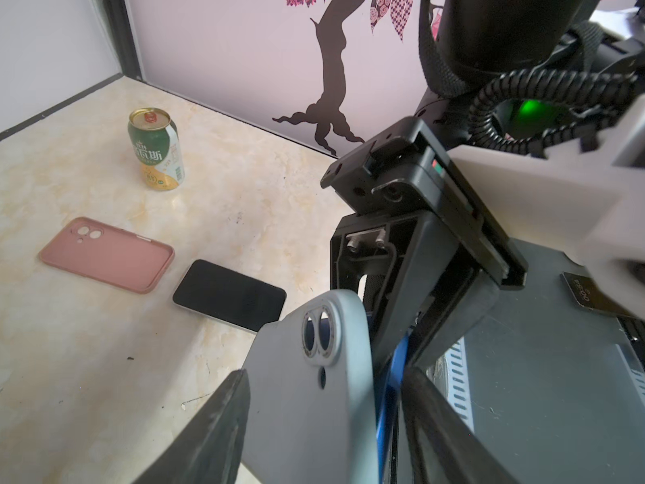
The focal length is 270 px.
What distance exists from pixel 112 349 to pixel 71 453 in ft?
0.305

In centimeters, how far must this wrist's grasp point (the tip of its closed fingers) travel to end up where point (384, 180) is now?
7.6

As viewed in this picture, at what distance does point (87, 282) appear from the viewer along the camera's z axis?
0.362 meters

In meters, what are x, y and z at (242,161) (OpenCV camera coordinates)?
(-0.169, -0.163, 0.572)

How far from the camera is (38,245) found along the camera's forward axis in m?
0.372

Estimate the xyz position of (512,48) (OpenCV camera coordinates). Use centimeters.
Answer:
(8.5, -8.1, 11.8)

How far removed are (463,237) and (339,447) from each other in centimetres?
8.4

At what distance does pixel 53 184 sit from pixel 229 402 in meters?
0.551

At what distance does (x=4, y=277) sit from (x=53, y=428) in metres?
0.195

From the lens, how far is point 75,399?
11.60 inches

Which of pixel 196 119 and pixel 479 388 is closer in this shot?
pixel 479 388

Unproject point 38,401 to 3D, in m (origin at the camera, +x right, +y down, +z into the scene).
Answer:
(-0.293, 0.154, 0.286)

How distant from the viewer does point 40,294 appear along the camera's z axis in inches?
13.41

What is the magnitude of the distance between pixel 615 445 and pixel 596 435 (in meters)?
0.029

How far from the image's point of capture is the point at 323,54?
0.583m

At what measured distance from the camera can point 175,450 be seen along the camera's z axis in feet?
0.203

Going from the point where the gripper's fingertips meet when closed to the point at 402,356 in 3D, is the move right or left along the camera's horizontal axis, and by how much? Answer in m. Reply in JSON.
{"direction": "right", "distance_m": 0.033}

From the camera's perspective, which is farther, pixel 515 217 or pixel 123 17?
pixel 123 17

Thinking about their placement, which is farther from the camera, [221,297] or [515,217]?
[221,297]

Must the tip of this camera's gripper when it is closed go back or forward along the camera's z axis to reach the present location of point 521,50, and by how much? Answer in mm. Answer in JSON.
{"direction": "forward", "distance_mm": 21}

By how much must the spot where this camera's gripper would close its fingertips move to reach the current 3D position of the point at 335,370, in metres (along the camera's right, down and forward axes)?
(0.004, -0.004, 0.001)

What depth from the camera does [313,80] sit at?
62.5 cm

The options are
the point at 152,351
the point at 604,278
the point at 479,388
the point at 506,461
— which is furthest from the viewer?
the point at 479,388

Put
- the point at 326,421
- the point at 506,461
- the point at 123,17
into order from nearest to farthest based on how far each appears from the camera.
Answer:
the point at 326,421, the point at 506,461, the point at 123,17

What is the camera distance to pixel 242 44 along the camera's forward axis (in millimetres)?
611

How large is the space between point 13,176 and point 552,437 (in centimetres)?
89.3

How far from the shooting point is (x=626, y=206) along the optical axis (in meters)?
0.064
